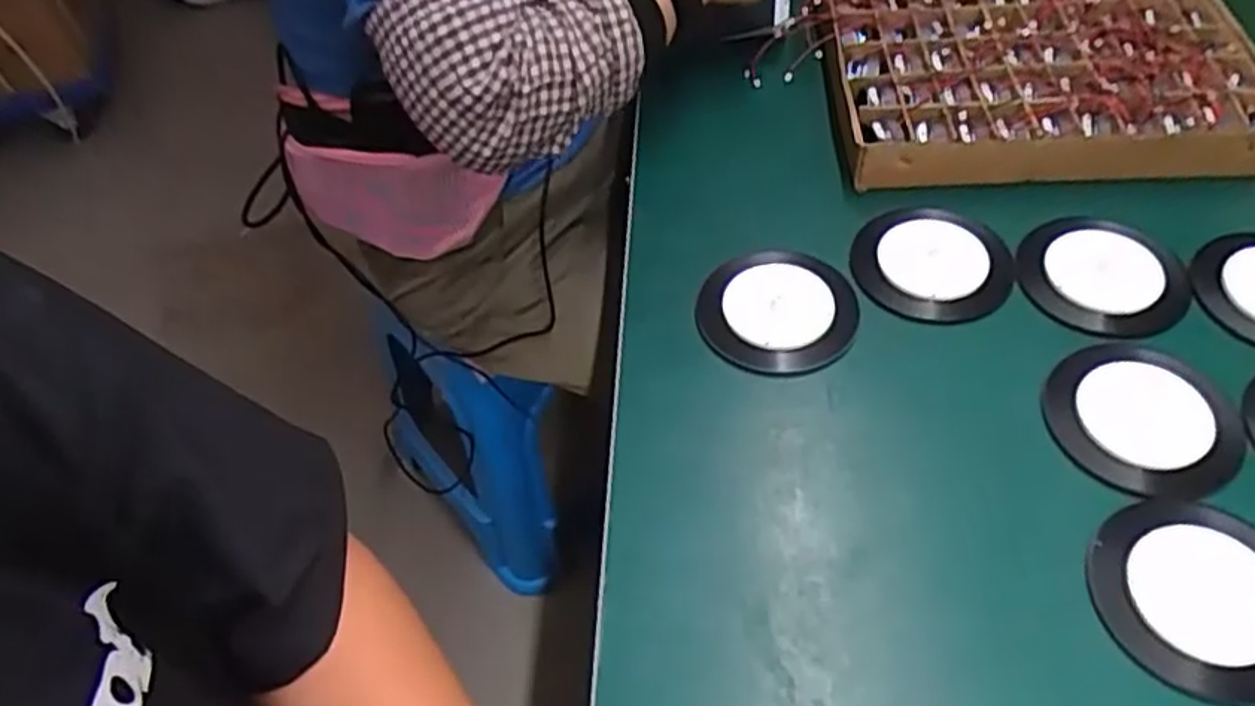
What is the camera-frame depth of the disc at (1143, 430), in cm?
48.2
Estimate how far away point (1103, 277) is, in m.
0.541
